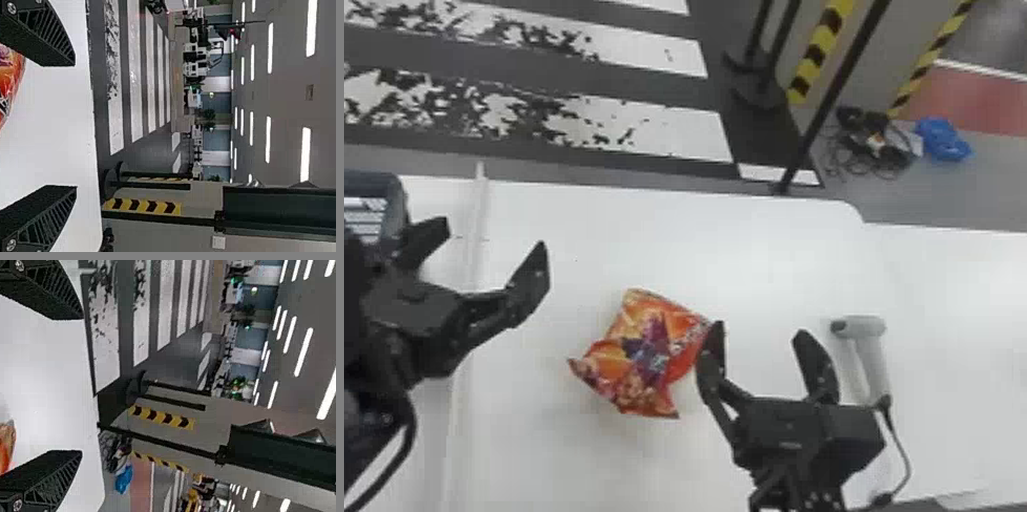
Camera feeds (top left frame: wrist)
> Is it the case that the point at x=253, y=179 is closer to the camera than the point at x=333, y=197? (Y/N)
N
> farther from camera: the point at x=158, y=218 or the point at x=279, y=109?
point at x=279, y=109
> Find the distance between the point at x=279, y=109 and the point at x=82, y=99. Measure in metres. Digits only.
5.47
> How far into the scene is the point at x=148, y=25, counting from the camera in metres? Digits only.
4.09
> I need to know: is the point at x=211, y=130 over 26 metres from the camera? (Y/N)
N
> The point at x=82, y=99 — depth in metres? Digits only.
0.58
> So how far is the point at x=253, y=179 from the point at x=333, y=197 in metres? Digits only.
7.07
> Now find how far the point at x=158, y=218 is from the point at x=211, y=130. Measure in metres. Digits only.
10.69
